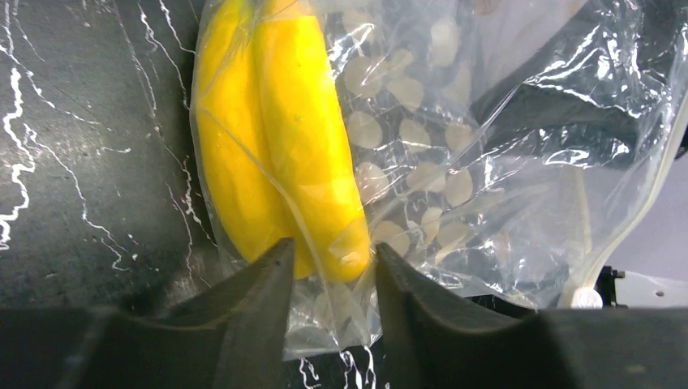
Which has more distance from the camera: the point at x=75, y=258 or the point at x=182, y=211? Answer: The point at x=182, y=211
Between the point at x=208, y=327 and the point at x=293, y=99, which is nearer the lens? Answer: The point at x=208, y=327
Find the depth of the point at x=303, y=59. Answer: Roughly 15.0 cm
